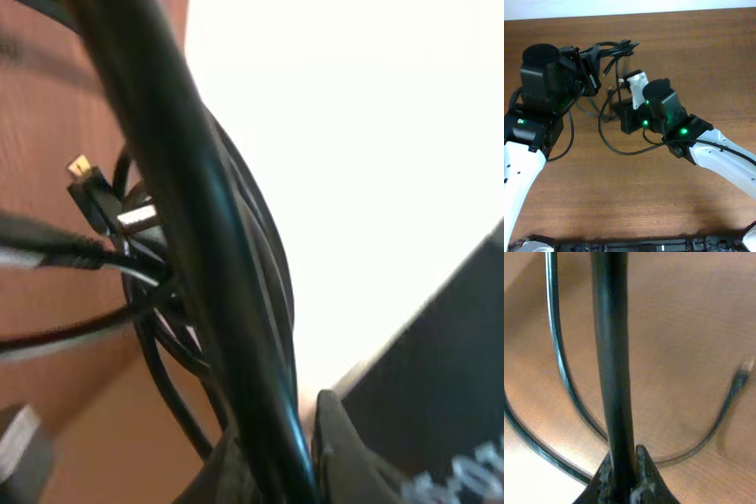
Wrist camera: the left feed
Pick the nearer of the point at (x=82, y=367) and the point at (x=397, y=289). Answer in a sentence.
Of the point at (x=82, y=367) and the point at (x=397, y=289), the one in front from the camera's view is the point at (x=397, y=289).
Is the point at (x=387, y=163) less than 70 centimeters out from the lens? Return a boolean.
true
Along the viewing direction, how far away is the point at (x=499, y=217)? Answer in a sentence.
Seen from the camera, the point at (x=499, y=217) lies at a depth of 41.7 centimeters.
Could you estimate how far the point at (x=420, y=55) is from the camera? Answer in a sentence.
The point at (x=420, y=55) is at a depth of 37.6 centimeters.
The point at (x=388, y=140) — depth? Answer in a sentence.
Looking through the camera, the point at (x=388, y=140) is about 43.8 centimeters away.
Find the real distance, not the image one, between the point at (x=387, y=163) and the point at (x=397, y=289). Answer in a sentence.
Taking depth into account, the point at (x=387, y=163) and the point at (x=397, y=289) are 16.8 centimeters apart.
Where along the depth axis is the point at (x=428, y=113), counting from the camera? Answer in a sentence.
The distance from the camera to the point at (x=428, y=113) is 40.0 centimeters.
